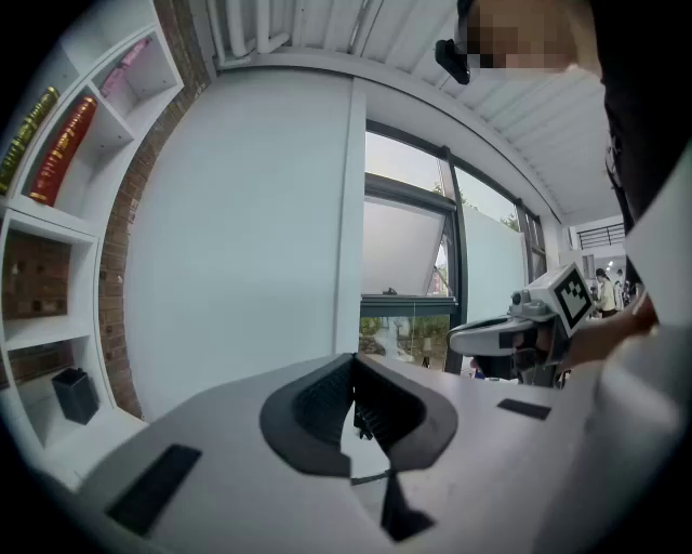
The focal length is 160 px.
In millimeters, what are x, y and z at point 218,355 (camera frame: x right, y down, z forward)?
(-503, 311, 497)

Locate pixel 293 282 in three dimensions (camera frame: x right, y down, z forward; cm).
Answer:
(-21.1, 2.9, 60.2)

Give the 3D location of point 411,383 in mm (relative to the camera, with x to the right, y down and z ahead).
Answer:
(28, 49, 63)

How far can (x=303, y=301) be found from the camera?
0.606 meters

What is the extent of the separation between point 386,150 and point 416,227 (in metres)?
0.727

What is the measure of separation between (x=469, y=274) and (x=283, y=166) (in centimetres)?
158.3

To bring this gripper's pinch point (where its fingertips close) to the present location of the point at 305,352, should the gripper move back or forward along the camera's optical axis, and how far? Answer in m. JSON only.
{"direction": "forward", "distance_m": 0.480}

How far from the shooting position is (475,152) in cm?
126.7

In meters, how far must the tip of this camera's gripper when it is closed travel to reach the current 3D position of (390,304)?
0.960

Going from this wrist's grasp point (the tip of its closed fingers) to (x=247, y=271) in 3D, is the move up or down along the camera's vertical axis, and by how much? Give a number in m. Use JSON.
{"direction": "up", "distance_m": 0.069}

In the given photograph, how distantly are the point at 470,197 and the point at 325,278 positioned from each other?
1.721 meters

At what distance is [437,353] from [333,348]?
1.081 m

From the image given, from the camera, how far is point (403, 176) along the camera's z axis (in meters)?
1.212

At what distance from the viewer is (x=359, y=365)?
0.316 feet

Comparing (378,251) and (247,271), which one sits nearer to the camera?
(247,271)

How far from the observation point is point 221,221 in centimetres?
54.1

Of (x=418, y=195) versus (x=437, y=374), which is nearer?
(x=437, y=374)

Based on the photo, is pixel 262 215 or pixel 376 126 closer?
pixel 262 215

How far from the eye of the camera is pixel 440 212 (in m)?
1.264

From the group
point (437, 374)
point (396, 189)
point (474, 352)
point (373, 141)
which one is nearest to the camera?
point (437, 374)

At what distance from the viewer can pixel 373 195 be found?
1.075 m

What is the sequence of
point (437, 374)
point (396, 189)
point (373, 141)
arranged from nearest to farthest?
point (437, 374)
point (396, 189)
point (373, 141)

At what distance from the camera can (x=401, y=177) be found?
47.47 inches

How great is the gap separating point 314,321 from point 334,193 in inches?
21.79

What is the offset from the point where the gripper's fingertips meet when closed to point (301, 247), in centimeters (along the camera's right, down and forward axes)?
(-19.5, -16.3, 51.1)

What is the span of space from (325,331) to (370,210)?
0.897 metres

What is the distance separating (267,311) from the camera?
0.568m
